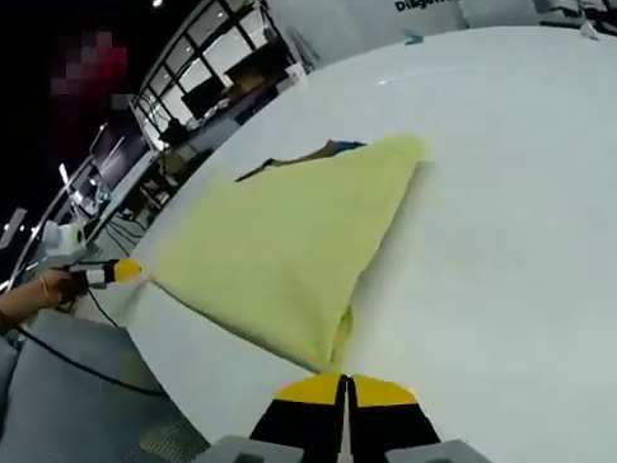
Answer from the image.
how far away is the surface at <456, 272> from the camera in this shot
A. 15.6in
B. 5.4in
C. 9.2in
B. 5.4in
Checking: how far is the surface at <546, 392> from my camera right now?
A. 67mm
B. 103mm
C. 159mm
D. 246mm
A. 67mm
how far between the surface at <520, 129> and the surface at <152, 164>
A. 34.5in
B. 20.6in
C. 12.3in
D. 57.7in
A. 34.5in
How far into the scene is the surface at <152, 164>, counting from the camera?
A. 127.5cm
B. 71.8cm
B. 71.8cm
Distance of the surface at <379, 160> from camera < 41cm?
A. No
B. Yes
B. Yes
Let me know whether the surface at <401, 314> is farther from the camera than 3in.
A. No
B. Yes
B. Yes
